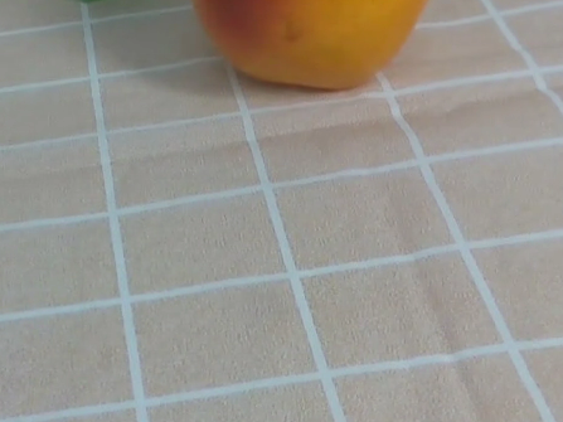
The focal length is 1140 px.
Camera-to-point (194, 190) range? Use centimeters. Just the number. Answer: 35.5
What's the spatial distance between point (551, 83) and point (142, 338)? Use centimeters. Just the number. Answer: 17.0
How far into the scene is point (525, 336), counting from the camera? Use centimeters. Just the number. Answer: 30.3
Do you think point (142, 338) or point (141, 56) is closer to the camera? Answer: point (142, 338)
